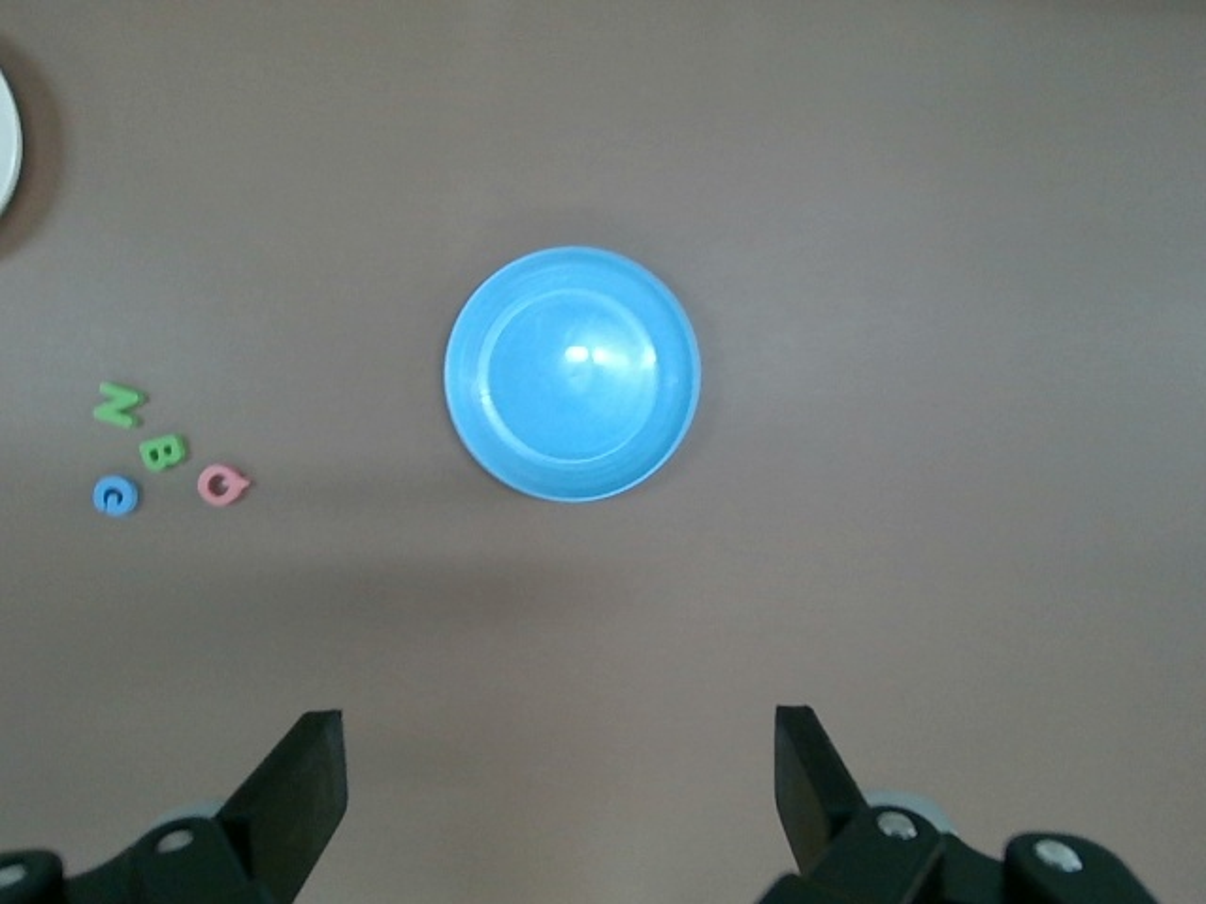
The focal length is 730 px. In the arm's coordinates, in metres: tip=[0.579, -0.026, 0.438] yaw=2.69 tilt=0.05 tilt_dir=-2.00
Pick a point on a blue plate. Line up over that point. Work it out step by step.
Blue plate: at (571, 362)
Spot straight below the gripper: (589, 498)
Gap right in the image ≈ -0.013 m
Gap up in the image ≈ 0.108 m
Image right, in the arm's axes = (cos(yaw), sin(yaw)) = (cos(2.69), sin(2.69)) = (-0.900, 0.436)
Image up, in the arm's axes = (-sin(yaw), cos(yaw)) = (-0.436, -0.900)
Move = gap right × image right + gap up × image up = -0.013 × (-0.900, 0.436) + 0.108 × (-0.436, -0.900) = (-0.035, -0.103) m
New position = tip + move = (0.579, -0.026) + (-0.035, -0.103) = (0.544, -0.129) m
Distance to move = √((-0.035)² + (-0.103)²) = 0.109 m
Lined up already (within 0.02 m)? 0.109 ≥ 0.02, so no
